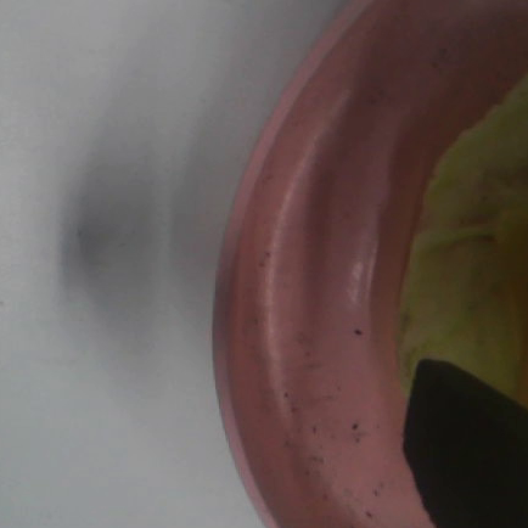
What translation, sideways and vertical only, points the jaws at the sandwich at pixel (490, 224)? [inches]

right: 2.9 / up: 1.0

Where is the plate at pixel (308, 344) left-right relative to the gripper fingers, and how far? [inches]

right: 1.3

